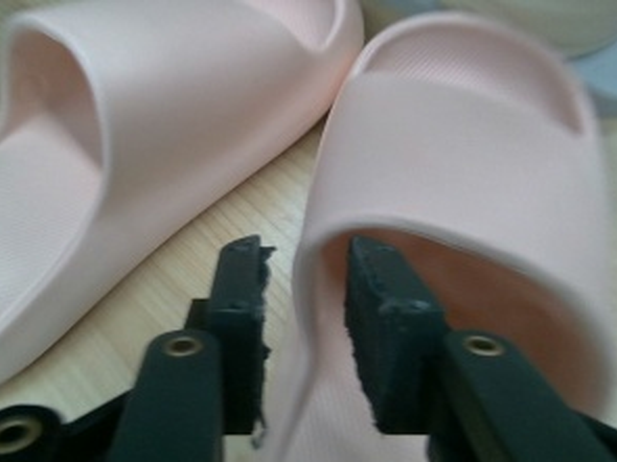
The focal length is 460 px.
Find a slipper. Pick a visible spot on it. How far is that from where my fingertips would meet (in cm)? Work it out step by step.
Where the fingertips would meet: at (304, 277), depth ≈ 11.2 cm
Slipper: at (164, 90), depth ≈ 15.8 cm
Forward = object depth - fingertip depth = 15.8 - 11.2 = 4.6 cm
Right of the fingertips ≈ -4.5 cm
Down from the fingertips ≈ -6.2 cm
Straight-line distance = √(forward² + right² + down²) = √(4.6² + (-4.5)² + (-6.2)²) = 8.9 cm
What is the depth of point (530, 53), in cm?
17.3
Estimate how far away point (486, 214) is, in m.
0.116
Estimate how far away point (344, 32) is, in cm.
19.4
